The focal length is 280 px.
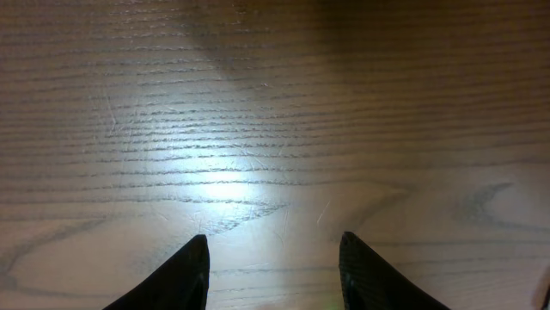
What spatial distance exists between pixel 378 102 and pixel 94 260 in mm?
207

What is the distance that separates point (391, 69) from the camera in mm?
148

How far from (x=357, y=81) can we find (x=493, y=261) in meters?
0.210

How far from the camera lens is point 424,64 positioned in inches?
5.86

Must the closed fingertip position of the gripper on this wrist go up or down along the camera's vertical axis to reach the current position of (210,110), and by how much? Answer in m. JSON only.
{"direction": "up", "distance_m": 0.058}

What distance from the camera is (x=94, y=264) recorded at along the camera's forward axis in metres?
0.187

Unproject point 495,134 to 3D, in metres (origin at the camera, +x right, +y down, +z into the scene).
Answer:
(0.141, -0.012, 0.175)

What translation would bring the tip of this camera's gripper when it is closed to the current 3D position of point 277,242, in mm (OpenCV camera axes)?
(4, 27, 101)

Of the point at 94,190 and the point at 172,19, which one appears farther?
the point at 94,190

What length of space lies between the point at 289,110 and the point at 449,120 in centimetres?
9.8

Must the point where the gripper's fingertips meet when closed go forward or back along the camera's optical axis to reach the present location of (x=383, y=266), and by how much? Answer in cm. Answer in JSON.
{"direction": "back", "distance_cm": 2.7}

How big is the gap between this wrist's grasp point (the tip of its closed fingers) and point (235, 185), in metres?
0.080

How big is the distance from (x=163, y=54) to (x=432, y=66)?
0.140 metres

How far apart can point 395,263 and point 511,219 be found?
0.310 ft

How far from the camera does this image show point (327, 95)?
15.1 centimetres

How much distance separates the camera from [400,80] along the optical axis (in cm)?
15.2

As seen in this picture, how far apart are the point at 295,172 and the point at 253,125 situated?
0.133 feet

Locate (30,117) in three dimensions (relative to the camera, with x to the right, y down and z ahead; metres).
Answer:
(-0.122, -0.018, 0.139)

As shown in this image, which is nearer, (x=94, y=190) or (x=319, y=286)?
(x=94, y=190)

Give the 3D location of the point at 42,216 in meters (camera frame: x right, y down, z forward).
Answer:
(-0.138, 0.038, 0.165)

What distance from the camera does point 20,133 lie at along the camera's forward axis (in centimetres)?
14.2

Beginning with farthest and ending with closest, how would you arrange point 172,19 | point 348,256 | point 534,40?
1. point 534,40
2. point 172,19
3. point 348,256

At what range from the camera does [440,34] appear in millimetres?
143

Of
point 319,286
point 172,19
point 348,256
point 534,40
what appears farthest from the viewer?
point 319,286

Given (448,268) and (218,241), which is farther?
(448,268)

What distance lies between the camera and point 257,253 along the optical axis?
0.199m

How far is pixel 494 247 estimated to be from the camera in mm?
226
